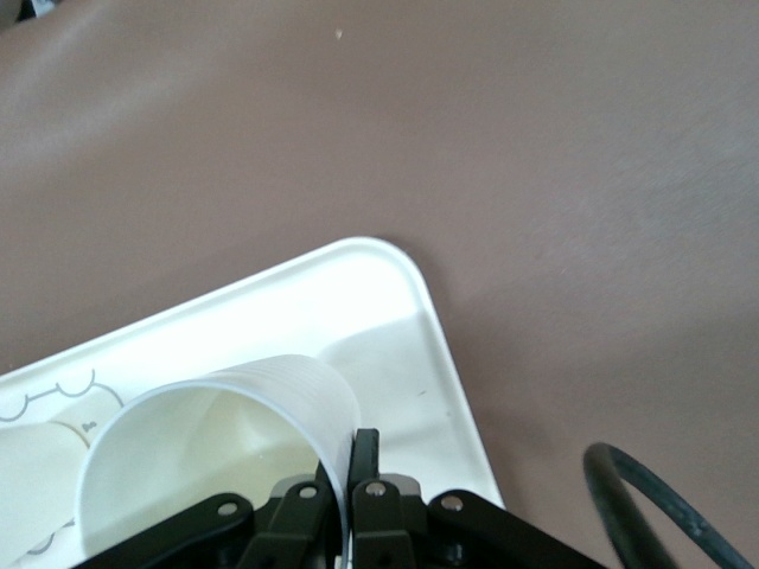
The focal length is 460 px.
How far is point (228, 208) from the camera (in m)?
0.248
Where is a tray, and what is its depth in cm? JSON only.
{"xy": [349, 305], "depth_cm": 22.6}
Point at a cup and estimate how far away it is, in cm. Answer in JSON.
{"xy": [238, 429], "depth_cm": 19.3}
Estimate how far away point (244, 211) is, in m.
0.245
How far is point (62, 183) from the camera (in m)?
0.272
